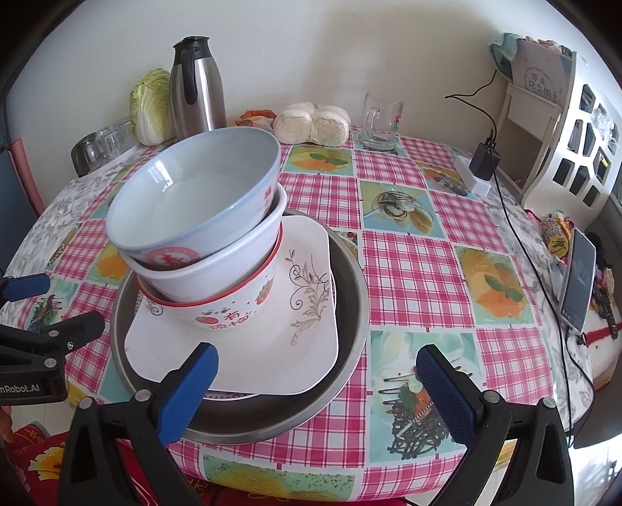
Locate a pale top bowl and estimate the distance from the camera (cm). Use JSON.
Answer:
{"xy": [194, 198], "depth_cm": 14.1}

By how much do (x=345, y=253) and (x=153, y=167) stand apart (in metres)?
0.177

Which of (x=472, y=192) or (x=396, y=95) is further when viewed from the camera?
(x=396, y=95)

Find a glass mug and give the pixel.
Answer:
(379,122)

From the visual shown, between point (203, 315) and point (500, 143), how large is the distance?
33.73 inches

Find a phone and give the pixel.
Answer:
(579,280)

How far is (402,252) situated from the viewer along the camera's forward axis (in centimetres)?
26.7

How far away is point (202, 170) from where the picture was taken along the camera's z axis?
15.1 cm

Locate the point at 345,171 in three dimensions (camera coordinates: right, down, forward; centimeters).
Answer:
(4.9, -17.0, 37.0)

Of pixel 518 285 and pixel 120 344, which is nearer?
pixel 120 344

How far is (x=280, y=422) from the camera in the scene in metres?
0.128

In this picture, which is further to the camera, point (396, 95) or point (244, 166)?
point (396, 95)

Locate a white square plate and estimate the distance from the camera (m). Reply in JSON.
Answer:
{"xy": [271, 350], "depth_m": 0.171}

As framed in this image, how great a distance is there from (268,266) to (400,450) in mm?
170

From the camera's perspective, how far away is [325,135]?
41.3 cm

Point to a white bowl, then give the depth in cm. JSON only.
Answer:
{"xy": [218, 268], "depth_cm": 10.9}

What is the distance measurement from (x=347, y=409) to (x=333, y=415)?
0.041 feet

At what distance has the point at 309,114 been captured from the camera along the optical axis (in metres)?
0.387

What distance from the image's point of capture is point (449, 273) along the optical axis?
0.251 metres

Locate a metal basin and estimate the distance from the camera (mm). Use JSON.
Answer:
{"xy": [350, 350], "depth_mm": 161}

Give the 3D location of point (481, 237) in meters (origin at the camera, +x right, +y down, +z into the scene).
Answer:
(0.254, -0.057, 0.298)

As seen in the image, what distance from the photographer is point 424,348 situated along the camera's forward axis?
0.097m

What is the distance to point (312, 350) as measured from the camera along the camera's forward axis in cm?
15.7
